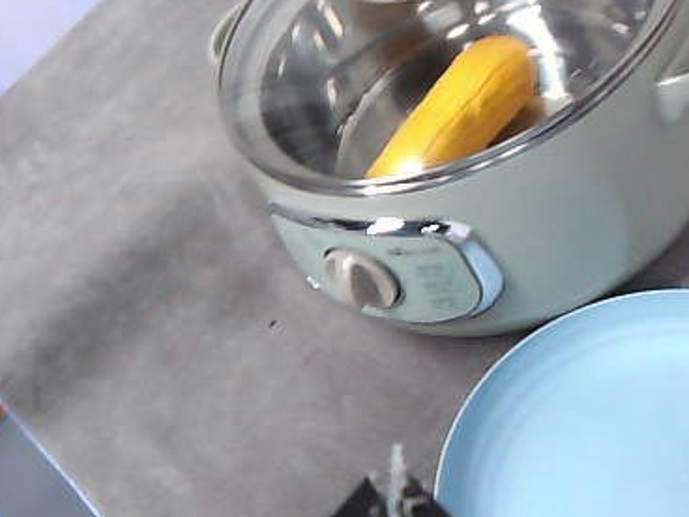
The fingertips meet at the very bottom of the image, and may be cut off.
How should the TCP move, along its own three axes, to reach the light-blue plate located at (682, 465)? 13.1 cm to the right, then 12.0 cm down, then 21.6 cm forward
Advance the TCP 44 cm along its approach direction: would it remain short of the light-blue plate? Nope
